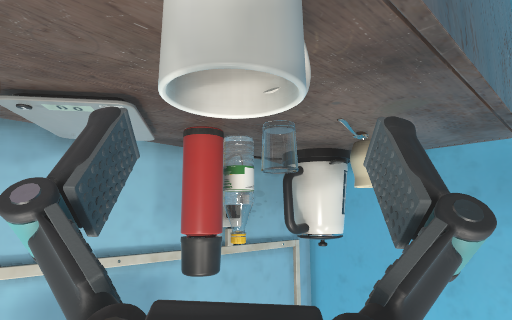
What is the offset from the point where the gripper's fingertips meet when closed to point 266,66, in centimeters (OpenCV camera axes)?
(0.6, -3.1, 1.0)

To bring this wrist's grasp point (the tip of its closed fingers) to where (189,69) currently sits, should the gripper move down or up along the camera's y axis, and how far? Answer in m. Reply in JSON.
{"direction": "up", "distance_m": 0.030}

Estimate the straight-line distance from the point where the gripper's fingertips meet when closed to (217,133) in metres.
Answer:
0.479

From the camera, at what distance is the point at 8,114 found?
0.527 metres

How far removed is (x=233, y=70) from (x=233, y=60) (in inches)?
3.19

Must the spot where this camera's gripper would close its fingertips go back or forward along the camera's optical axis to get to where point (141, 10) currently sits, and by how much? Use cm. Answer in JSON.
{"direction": "forward", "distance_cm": 12.4}

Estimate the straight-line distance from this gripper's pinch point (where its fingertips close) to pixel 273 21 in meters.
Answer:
0.057

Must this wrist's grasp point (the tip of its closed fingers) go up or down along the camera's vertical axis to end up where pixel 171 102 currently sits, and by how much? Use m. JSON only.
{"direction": "up", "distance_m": 0.023}

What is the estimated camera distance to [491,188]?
2.533 feet

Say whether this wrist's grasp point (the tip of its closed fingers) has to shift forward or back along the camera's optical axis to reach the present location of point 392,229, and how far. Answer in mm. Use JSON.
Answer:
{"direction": "back", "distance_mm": 24}

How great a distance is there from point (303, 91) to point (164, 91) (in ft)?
0.238

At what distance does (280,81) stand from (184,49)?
0.074 meters

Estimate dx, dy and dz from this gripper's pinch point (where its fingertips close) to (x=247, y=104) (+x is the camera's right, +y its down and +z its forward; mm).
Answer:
(-4, -27, 82)

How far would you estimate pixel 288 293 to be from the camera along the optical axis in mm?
1010

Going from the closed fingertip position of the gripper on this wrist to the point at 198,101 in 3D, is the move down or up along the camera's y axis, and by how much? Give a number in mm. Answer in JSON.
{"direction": "up", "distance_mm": 27}

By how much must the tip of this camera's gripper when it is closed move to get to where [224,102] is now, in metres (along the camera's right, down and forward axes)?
(-0.019, -0.028, 0.081)

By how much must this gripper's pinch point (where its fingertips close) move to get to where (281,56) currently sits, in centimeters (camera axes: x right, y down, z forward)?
(1.3, -3.8, 1.5)

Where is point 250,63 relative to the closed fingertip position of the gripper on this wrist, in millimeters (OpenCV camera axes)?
(-1, -32, 7)

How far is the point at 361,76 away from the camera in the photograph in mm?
388

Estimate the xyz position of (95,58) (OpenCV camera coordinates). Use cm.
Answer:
(-16.5, -10.4, 34.0)
